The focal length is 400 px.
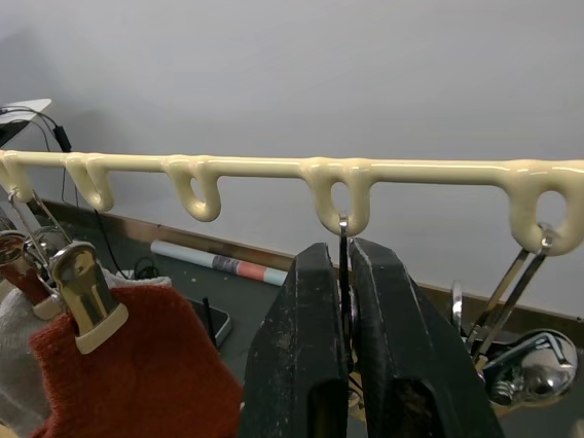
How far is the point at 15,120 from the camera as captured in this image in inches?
35.38

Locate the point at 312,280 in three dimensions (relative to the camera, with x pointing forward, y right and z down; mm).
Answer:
(78, 4, 12)

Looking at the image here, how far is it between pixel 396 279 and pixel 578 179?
0.180ft

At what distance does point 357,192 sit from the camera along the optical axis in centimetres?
10.6

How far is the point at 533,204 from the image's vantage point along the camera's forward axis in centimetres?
9.9

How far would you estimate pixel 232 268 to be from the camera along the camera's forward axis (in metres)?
1.138

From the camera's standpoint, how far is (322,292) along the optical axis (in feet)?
0.243

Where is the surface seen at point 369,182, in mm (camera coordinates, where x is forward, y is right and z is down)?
(105, 20, -10)

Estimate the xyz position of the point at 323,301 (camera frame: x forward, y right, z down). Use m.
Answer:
(0.072, 0.006, 0.015)

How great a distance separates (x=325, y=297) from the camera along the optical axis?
73mm

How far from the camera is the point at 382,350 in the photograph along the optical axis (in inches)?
2.54

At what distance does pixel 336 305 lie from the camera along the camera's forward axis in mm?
71

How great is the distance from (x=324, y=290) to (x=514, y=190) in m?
0.059

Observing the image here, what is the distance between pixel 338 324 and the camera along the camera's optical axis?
68mm
